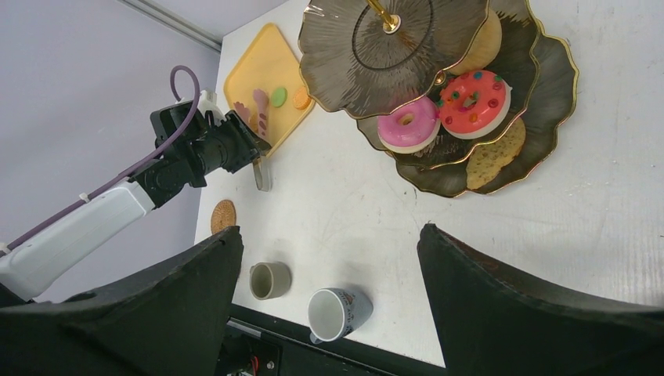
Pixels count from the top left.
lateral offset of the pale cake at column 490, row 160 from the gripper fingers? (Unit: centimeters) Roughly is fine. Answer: Right: 19 centimeters
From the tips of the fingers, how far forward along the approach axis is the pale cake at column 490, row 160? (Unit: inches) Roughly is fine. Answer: 8 inches
